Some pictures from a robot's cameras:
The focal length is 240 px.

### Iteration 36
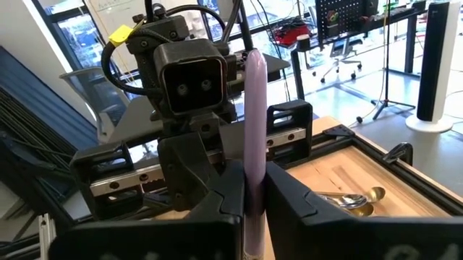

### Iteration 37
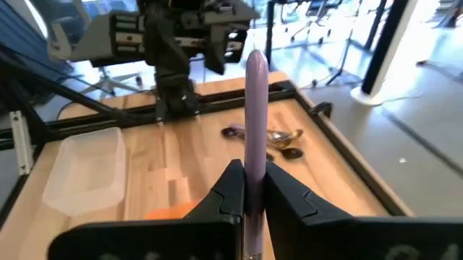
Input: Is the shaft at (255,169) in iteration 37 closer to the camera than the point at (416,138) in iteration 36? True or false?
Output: True
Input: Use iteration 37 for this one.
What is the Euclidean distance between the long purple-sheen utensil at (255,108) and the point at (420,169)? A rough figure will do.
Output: Approx. 2.0 metres
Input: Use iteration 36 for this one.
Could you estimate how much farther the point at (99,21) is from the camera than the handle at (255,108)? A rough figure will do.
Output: Approx. 2.5 metres
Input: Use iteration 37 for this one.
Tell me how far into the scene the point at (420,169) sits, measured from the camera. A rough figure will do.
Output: Approx. 1.6 metres
